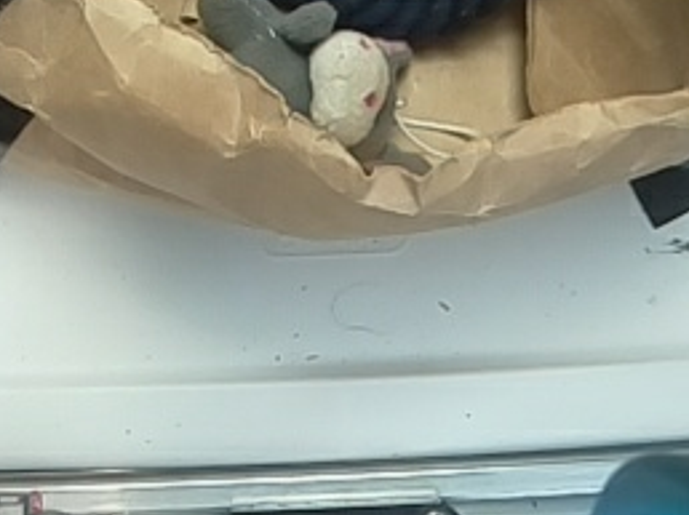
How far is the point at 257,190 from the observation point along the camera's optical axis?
0.195 meters

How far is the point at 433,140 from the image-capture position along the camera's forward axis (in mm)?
295

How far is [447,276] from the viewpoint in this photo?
0.301m

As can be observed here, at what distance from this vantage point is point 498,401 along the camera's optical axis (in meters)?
0.300

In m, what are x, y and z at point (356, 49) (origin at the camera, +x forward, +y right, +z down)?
(0.252, 0.004, -0.059)

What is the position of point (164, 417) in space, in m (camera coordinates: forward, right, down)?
(0.288, -0.059, 0.053)

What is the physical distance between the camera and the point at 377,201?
197 millimetres

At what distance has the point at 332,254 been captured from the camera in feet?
0.974

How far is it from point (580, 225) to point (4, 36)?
200mm

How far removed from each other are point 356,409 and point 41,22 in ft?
0.550

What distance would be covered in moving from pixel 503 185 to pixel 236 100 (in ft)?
0.207

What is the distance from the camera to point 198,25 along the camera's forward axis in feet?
0.935

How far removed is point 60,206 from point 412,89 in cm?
12.4

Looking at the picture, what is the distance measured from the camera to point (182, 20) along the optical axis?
284 mm

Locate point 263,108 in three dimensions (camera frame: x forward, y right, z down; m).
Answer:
(0.182, -0.016, -0.031)

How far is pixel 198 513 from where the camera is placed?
0.947 feet
